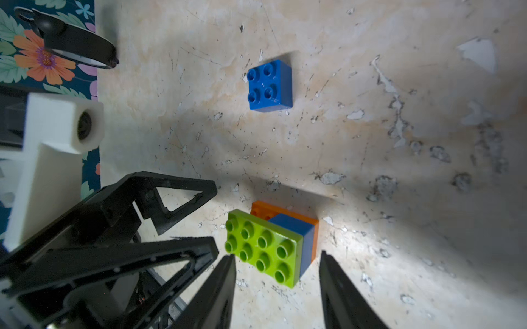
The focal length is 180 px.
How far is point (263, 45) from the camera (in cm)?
16.3
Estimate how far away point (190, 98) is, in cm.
22.8
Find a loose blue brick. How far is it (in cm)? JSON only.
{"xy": [271, 85], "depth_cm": 13.9}
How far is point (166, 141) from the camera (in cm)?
26.9
